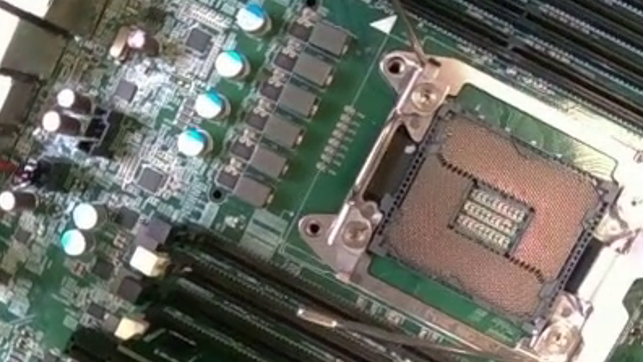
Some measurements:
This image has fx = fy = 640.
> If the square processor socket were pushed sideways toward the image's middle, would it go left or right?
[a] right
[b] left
b
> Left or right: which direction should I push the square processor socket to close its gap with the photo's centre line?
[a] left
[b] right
a
